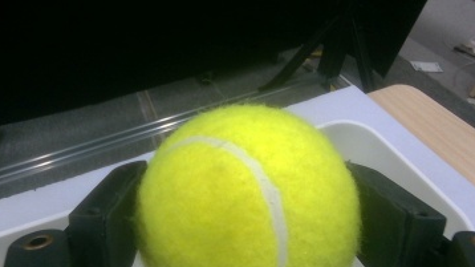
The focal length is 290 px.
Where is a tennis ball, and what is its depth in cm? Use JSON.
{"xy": [248, 217], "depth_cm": 6.7}
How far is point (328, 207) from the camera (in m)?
0.073
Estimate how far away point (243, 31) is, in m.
1.174
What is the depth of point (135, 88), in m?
1.191
